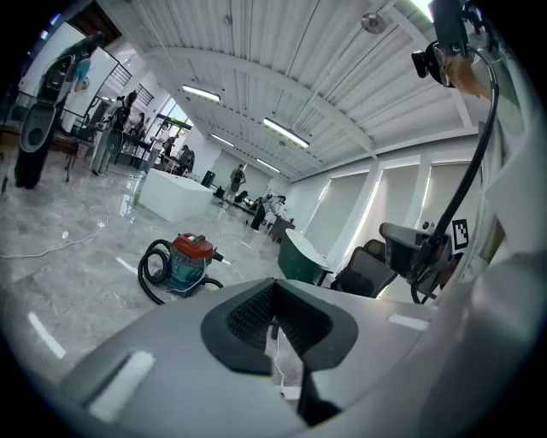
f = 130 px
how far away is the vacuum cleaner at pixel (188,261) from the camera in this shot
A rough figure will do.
0.7m.
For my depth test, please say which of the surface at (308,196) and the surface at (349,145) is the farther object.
The surface at (308,196).
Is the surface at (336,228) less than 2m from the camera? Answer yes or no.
No.
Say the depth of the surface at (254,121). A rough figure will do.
3.3m.
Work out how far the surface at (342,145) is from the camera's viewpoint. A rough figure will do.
2.6m.
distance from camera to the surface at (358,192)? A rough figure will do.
2.4m.
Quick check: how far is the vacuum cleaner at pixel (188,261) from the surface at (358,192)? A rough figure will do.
3.1m.
